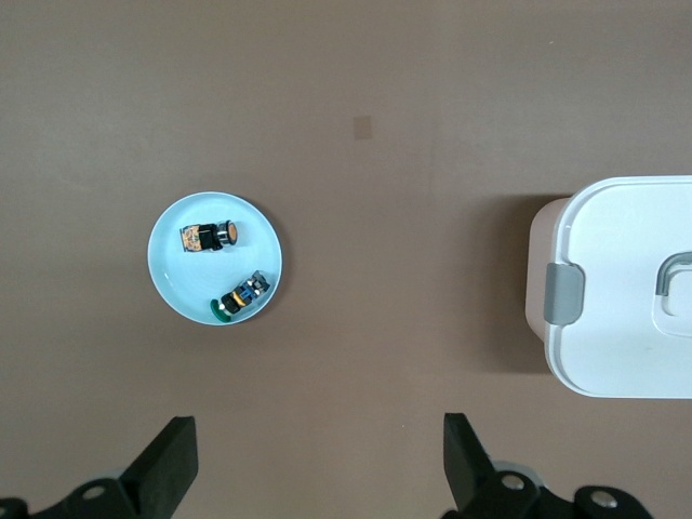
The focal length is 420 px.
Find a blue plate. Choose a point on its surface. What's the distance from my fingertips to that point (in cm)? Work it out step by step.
Where the fingertips would meet: pixel (323, 422), depth ≈ 16.4 cm
Blue plate: pixel (188, 280), depth ≈ 59.1 cm
Ahead = object depth − fingertip depth = 59.1 − 16.4 = 42.7 cm
Right of the fingertips ≈ -21.7 cm
Down from the fingertips ≈ -3.9 cm
Total distance = √(ahead² + right² + down²) = √(42.7² + (-21.7)² + (-3.9)²) = 48.1 cm
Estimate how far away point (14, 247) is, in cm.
59.0
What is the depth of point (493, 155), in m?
0.556
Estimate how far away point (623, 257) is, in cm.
43.0
